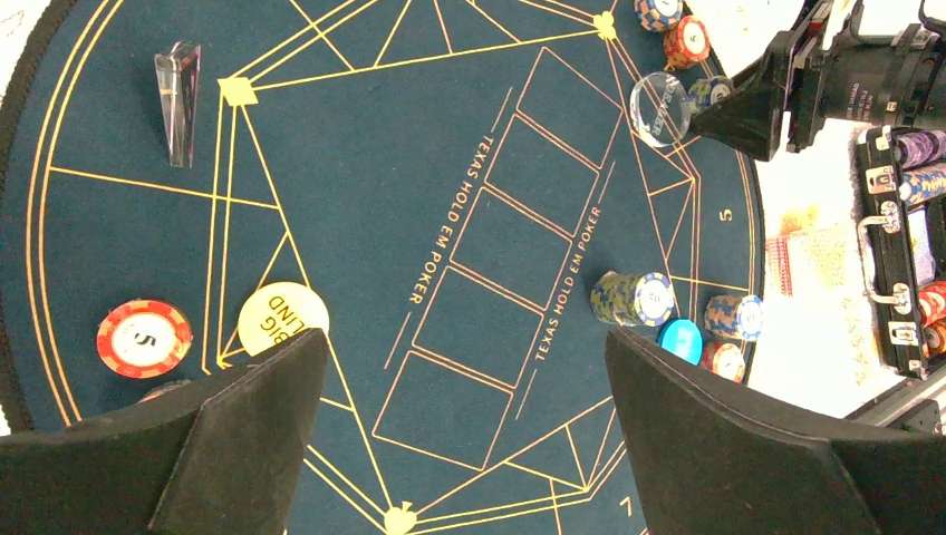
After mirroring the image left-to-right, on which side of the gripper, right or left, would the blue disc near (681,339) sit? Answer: Left.
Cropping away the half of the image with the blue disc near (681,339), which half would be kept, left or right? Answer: Left.
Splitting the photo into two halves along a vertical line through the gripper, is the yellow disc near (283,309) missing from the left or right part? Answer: Right.
